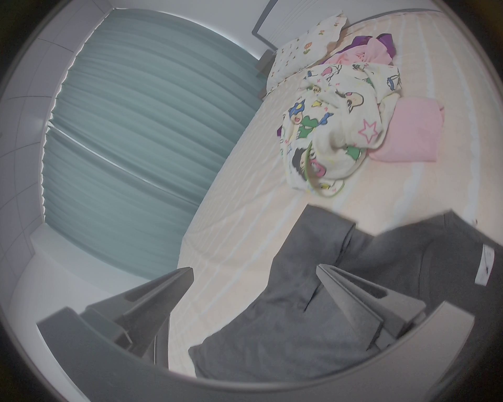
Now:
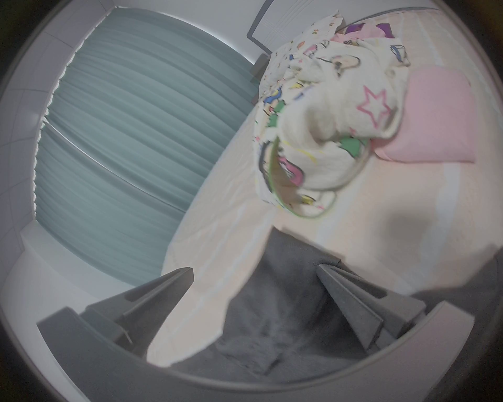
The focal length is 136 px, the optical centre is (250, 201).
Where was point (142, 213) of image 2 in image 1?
[155, 208]
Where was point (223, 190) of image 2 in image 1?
[245, 182]
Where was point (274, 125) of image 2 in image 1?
[305, 136]
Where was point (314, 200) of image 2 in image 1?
[330, 186]
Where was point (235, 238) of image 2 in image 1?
[268, 218]
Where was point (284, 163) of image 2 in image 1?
[314, 163]
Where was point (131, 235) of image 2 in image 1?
[144, 229]
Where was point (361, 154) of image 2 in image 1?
[360, 157]
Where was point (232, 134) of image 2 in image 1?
[242, 129]
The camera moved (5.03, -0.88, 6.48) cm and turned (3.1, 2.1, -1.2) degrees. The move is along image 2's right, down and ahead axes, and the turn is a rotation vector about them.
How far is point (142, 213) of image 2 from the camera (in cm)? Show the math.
In image 1: (155, 208)
Lens distortion: too large to triangulate
Estimated depth: about 124.6 cm
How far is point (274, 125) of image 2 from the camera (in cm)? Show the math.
In image 1: (305, 136)
Lens distortion: too large to triangulate
Estimated depth: about 11.6 cm
